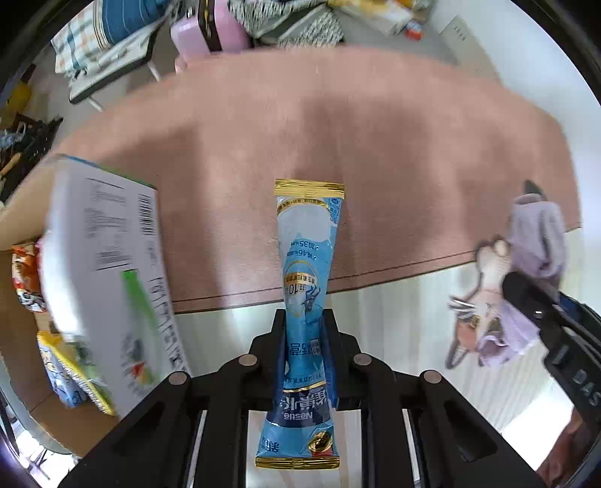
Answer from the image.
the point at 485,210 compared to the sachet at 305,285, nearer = sachet at 305,285
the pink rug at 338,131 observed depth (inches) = 6.9
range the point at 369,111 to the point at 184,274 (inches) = 8.7
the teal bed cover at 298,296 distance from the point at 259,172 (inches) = not in this picture
